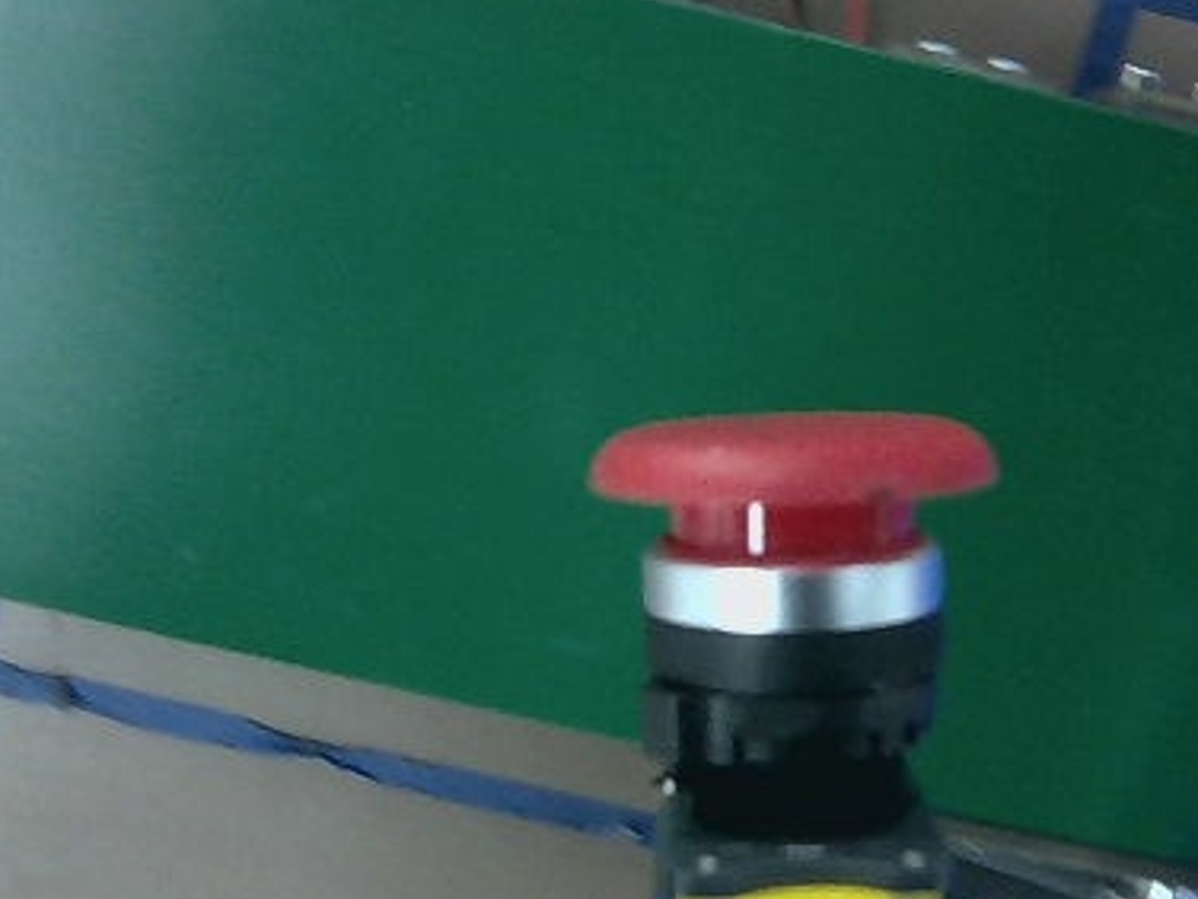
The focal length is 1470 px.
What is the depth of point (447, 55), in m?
0.277
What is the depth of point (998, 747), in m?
0.300
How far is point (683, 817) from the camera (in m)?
0.141
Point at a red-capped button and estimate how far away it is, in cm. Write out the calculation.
Position in the image: (814, 486)
Edges: (594, 487), (986, 487)
Size in the image = 986 - 594 = 392 px
Real size ≈ 4.0 cm
Distance = focal length · real size / size in the image = 1470 · 4.0 / 392 = 15.0 cm
